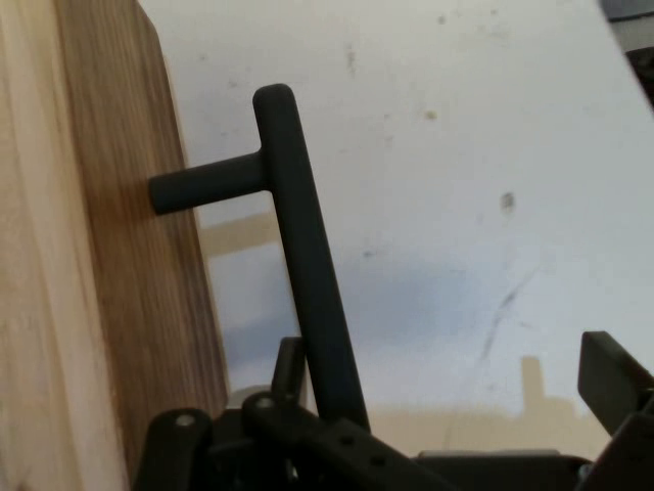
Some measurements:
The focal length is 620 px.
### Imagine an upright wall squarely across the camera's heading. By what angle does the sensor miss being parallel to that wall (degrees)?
77

